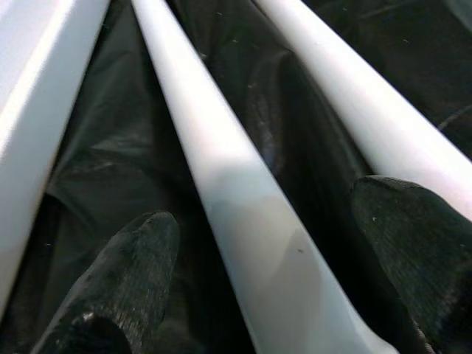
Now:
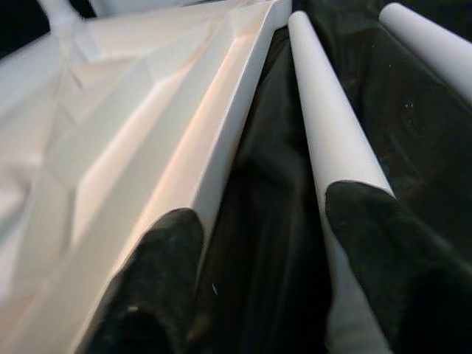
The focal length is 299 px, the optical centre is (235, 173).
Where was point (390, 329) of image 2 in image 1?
on the gripper
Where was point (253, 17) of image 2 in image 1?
out of view
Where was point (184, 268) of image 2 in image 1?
on the gripper
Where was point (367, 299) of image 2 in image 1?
on the gripper
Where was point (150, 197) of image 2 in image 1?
out of view
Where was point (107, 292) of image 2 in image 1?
on the gripper
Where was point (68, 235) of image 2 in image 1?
out of view
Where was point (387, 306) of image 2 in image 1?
on the gripper
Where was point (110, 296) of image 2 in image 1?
on the gripper
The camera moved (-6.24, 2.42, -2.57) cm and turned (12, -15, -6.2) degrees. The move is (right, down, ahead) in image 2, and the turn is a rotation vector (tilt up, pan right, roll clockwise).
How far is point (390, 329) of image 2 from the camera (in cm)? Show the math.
In image 1: it moves with the camera, so can't triangulate
Estimated depth ≈ 6.3 cm
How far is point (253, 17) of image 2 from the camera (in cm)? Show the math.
In image 1: out of view, so can't triangulate
Estimated depth ≈ 28.2 cm
